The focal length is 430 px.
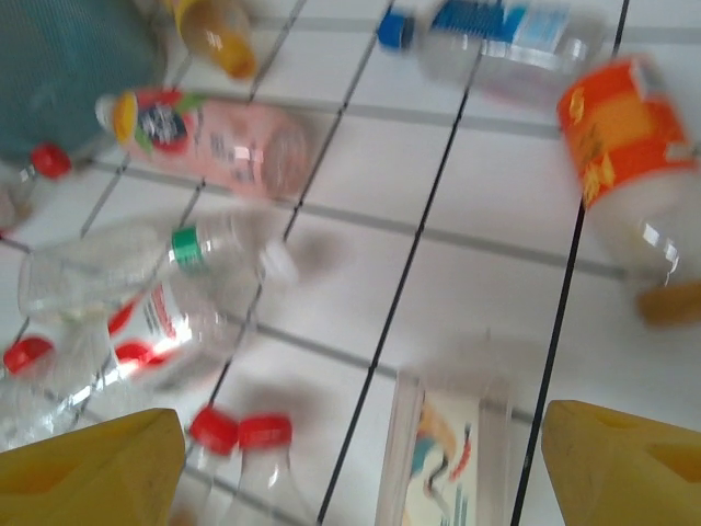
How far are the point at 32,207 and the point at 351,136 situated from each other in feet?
1.076

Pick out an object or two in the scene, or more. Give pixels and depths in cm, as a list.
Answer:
- pale-labelled bottle (444, 449): 19.3 cm

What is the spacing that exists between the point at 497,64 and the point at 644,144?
120 mm

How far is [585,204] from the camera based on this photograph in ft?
0.850

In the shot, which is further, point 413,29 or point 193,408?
point 413,29

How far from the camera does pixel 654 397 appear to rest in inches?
9.10

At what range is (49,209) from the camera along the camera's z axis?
41.8cm

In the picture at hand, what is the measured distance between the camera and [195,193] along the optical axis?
377mm

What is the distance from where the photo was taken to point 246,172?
0.302 metres

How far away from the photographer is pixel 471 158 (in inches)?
12.63

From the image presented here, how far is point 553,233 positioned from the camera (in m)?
0.282

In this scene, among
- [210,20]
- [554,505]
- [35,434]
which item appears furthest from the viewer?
[210,20]

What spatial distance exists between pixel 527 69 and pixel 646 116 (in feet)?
0.295

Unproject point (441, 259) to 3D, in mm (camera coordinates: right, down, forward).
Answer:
(62, -6, 294)

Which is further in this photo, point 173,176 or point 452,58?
point 173,176

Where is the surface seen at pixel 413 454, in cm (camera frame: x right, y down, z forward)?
(2.9, 8.5, 19.7)

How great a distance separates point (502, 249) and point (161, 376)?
232mm

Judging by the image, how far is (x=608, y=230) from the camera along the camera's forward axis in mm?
246
